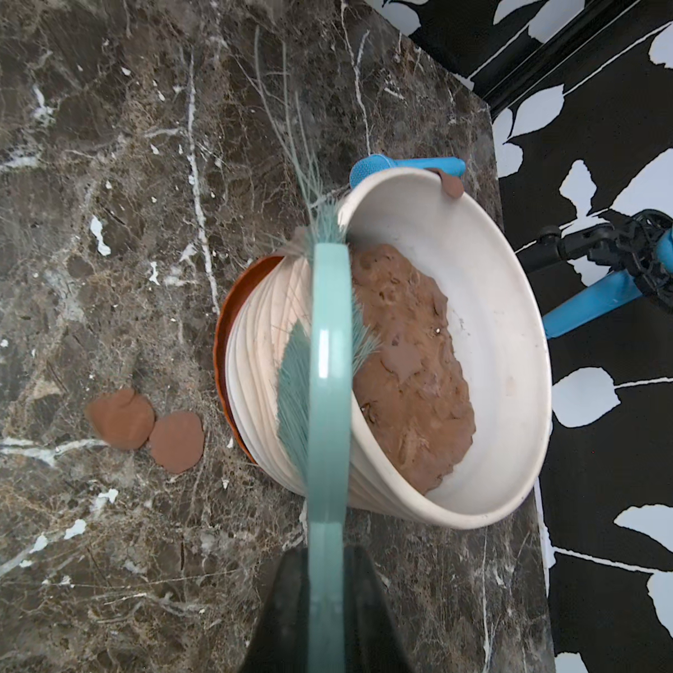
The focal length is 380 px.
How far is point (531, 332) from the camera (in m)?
0.281
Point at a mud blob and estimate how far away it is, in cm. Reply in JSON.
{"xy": [122, 412], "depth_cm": 27.1}
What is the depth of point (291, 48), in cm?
45.1
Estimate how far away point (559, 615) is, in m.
0.509
